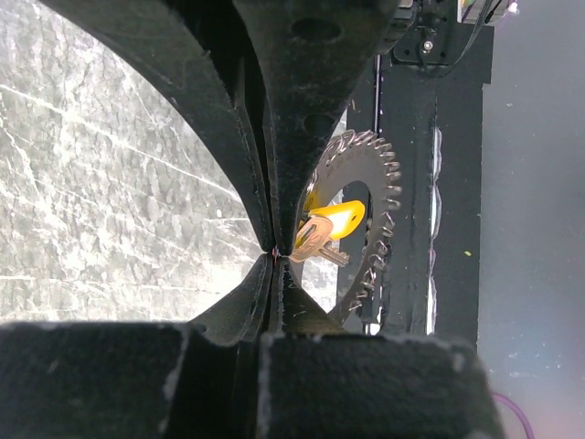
deeper object, the spot at [278, 261] vs the yellow key at pixel [340, 216] ... yellow key at pixel [340, 216]
true distance the yellow key at pixel [340, 216] to the spot at [98, 191] (meters) ... 0.326
depth to the spot at [281, 198] (meters) ... 0.112
